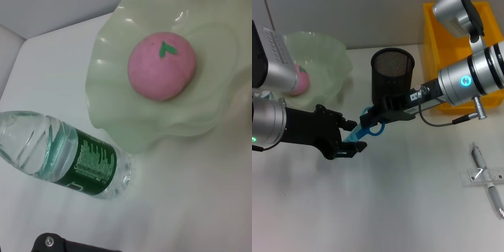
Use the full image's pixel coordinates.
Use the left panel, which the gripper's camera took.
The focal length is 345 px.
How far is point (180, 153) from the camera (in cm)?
33.4
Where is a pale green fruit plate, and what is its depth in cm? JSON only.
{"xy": [127, 120], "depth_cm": 35.8}
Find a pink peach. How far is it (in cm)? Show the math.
Position in the image: (161, 65)
Edges: (140, 93), (182, 37)
Size in the image = sqrt((182 - 140)^2 + (93 - 37)^2) = 70 px
True size ≈ 6.6 cm
Distance = focal length * true size / size in the image = 345 * 6.6 / 70 = 32.5 cm
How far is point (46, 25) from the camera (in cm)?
65.0
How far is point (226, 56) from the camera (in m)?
0.33
